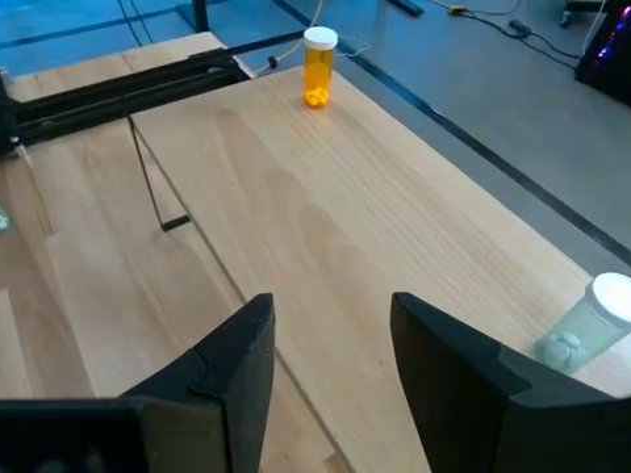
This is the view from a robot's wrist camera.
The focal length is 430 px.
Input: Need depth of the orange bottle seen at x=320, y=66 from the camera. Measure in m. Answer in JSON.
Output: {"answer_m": 0.349}
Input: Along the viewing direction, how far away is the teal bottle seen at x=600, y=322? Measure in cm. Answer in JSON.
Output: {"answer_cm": 19.5}
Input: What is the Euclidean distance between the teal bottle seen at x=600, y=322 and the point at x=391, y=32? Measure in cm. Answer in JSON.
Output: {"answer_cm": 277.3}
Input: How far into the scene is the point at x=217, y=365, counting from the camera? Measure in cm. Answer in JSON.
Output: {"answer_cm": 6.6}
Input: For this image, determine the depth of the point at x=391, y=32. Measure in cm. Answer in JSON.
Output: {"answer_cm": 262.4}
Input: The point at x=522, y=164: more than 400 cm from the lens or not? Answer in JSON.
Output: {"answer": false}
